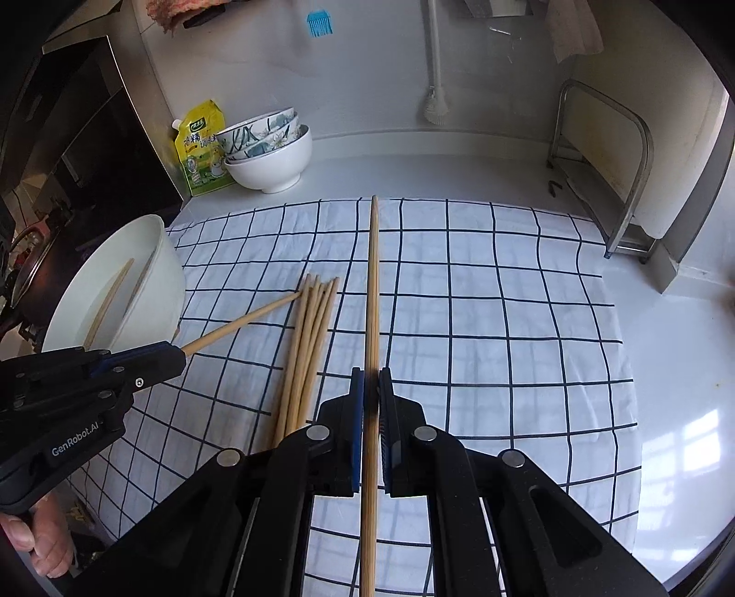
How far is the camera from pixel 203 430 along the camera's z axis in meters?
0.191

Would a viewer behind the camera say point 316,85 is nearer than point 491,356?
No

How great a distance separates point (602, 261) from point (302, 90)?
46.0 centimetres

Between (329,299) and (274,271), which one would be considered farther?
(274,271)

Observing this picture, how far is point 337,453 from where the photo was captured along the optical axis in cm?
7.3

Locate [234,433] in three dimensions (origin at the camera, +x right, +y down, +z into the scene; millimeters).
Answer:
(-105, 94, 189)

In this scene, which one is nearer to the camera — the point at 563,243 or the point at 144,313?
the point at 144,313

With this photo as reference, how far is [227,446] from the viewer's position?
18.4 cm

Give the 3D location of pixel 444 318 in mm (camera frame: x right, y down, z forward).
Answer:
(61, 4, 223)

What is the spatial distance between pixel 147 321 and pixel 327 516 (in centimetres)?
22.0

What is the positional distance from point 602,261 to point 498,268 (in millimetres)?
126

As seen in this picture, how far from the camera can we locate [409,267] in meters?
0.257

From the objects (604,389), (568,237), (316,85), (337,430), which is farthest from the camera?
(316,85)

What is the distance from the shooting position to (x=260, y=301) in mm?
260

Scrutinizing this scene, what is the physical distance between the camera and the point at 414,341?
21.6 cm

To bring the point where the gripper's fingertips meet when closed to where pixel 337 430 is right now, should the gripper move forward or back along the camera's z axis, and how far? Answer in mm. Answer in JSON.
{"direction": "back", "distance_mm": 47}

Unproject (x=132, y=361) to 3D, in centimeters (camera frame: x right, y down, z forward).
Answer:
(-11.7, 2.4, 10.2)

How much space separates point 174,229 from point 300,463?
0.464 m

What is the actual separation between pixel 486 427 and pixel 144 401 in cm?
31.5

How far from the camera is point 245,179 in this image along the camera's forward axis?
0.336 meters

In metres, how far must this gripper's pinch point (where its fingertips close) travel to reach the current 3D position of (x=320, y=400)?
0.083

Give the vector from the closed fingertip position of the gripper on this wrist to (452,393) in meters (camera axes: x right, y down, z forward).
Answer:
(0.057, 0.020, 0.059)

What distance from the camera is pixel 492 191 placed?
31.8 centimetres

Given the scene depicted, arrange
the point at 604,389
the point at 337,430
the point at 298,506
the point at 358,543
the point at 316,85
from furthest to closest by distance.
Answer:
the point at 316,85, the point at 604,389, the point at 358,543, the point at 337,430, the point at 298,506

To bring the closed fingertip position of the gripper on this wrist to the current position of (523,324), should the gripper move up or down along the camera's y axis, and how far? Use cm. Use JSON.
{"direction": "up", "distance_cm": 2.7}

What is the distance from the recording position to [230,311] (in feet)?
0.851

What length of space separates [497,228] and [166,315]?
0.336 meters
